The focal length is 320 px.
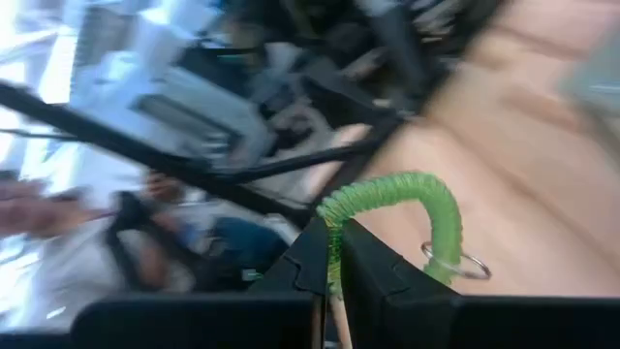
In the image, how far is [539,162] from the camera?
0.346 m

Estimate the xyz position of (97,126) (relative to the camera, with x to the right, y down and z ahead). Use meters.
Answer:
(-0.344, -0.082, 0.510)

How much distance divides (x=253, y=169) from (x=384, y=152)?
0.252m

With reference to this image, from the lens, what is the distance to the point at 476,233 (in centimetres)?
37.6

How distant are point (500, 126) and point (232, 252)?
2.012 ft

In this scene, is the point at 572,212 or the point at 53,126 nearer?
the point at 572,212

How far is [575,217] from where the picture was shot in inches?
11.71

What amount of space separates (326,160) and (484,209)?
30.3 cm

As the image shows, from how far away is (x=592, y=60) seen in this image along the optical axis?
0.637 feet

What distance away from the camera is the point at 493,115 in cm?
42.3

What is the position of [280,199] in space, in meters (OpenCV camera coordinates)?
(-0.057, 0.047, 0.667)

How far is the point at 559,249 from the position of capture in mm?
298

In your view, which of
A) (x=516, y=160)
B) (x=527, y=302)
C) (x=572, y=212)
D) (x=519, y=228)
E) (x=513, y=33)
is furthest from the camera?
(x=513, y=33)

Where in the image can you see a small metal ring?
(456, 262)

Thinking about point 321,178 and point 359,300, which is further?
point 321,178

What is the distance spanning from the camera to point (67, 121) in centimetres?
49.1

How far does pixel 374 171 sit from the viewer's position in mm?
600

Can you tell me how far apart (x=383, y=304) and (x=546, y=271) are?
328 millimetres
